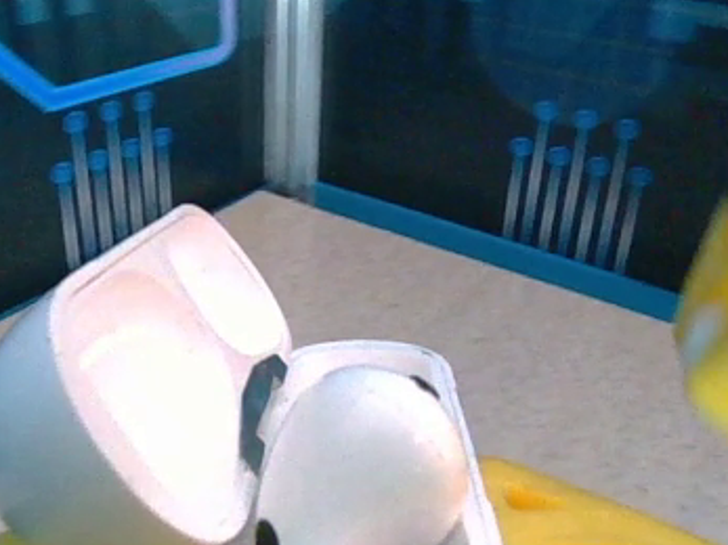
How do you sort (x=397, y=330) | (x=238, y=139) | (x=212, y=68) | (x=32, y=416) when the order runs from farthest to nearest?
1. (x=238, y=139)
2. (x=212, y=68)
3. (x=397, y=330)
4. (x=32, y=416)

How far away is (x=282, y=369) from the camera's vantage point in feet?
0.283

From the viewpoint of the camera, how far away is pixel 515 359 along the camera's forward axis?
60.9 cm

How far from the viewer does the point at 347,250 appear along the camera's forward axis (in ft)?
2.454

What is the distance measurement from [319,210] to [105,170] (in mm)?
217

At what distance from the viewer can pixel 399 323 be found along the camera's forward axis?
0.644m

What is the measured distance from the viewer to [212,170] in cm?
81.5

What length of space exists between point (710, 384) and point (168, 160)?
0.661 meters

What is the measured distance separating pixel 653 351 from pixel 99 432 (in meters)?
0.629

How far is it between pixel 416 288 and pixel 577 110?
210 mm

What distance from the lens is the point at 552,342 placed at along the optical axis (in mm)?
631

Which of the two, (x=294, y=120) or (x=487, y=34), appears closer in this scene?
(x=487, y=34)

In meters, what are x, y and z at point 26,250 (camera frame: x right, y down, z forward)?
(-0.272, -0.018, 0.653)

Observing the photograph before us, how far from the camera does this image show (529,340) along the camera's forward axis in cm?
63.2

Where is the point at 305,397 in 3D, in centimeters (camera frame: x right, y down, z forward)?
(-0.4, 0.9, 6.3)

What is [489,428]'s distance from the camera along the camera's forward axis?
542 millimetres

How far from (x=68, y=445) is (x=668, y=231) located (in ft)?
2.346

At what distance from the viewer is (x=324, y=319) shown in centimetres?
64.4

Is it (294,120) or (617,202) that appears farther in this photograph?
(294,120)

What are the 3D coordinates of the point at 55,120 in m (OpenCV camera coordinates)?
(-0.245, -0.121, 0.635)

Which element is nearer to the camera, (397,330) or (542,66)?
(397,330)

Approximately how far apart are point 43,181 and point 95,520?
2.123 feet

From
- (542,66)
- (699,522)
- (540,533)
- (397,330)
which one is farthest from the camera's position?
(542,66)
